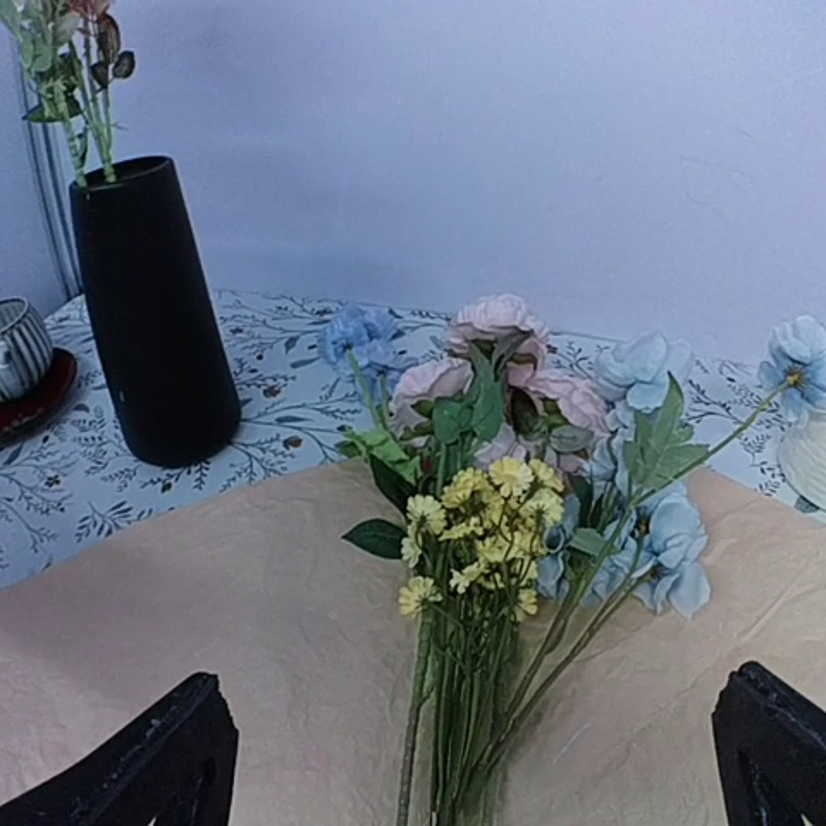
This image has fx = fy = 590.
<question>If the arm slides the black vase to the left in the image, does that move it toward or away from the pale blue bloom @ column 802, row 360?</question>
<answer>away from</answer>
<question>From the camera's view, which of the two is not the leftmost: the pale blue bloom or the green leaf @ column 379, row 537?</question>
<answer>the pale blue bloom</answer>
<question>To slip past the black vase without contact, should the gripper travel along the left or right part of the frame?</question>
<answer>right</answer>
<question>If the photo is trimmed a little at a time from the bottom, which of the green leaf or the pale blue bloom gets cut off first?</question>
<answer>the green leaf</answer>
